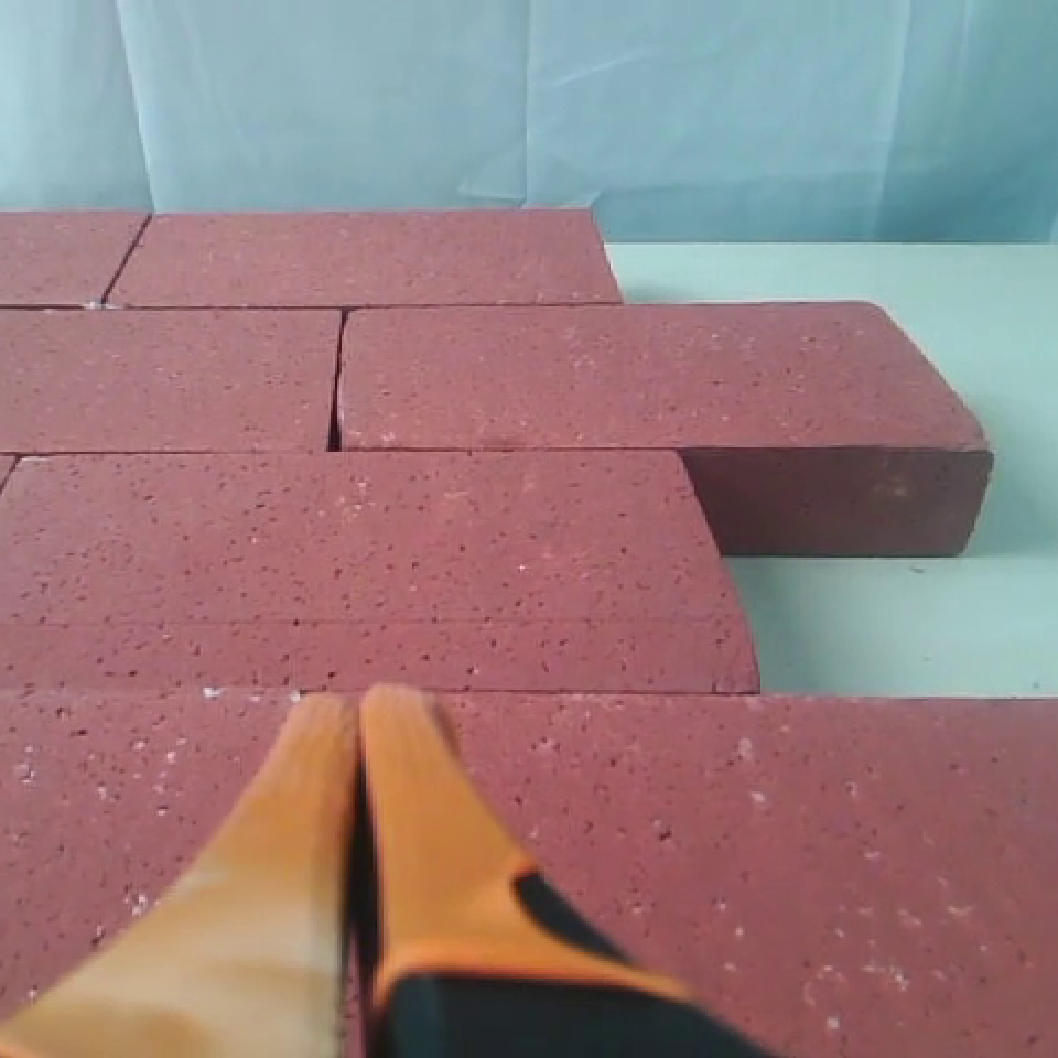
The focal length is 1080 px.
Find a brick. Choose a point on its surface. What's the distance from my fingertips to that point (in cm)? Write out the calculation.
Where the fingertips would meet: pixel (363, 772), depth ~ 12.0 cm
Brick: pixel (825, 441), depth ~ 38.9 cm
Ahead = object depth - fingertip depth = 38.9 - 12.0 = 26.9 cm
Right of the fingertips ~ 16.3 cm
Down from the fingertips ~ -4.7 cm
Straight-line distance = sqrt(ahead**2 + right**2 + down**2) = sqrt(26.9**2 + 16.3**2 + (-4.7)**2) = 31.8 cm
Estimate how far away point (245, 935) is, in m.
0.072
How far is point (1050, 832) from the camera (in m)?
0.255
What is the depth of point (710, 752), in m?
0.274
